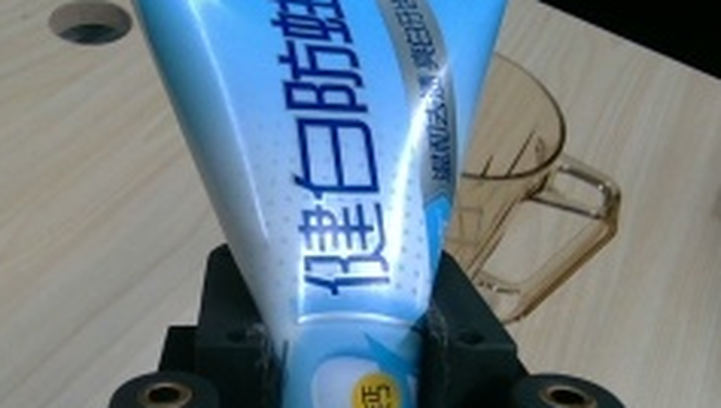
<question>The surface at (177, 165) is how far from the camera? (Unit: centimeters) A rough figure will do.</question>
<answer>33</answer>
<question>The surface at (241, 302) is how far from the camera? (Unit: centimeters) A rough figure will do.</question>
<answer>8</answer>
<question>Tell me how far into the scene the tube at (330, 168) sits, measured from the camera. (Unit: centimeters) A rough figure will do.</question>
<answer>8</answer>
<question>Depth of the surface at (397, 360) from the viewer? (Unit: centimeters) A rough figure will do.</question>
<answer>8</answer>
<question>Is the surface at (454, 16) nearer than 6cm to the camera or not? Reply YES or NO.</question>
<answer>NO</answer>
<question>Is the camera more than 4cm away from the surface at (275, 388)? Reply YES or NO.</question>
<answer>YES</answer>
